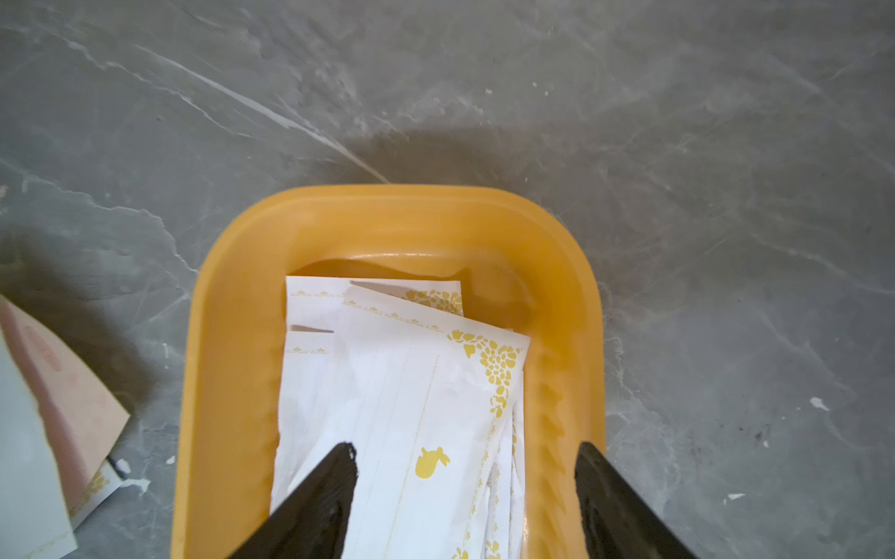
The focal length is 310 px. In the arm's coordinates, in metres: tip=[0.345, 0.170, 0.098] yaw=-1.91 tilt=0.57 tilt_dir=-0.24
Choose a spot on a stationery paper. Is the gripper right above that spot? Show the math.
Stationery paper: at (85, 418)
Spot straight below the gripper: (468, 396)
Gap right in the picture ≈ -0.226 m
Gap up in the picture ≈ -0.017 m
Picture right, in the arm's axes = (cos(yaw), sin(yaw)) = (cos(-1.91), sin(-1.91)) = (-0.333, -0.943)
Picture up, in the arm's axes = (-sin(yaw), cos(yaw)) = (0.943, -0.333)
Move = gap right · picture right + gap up · picture up = -0.226 · (-0.333, -0.943) + (-0.017) · (0.943, -0.333) = (0.059, 0.219) m
Goal = tip + move = (0.345, 0.170) + (0.059, 0.219) = (0.404, 0.389) m
Length of the move = √(0.059² + 0.219²) = 0.227 m
Lined up (within 0.02 m)? 0.227 ≥ 0.02, so no
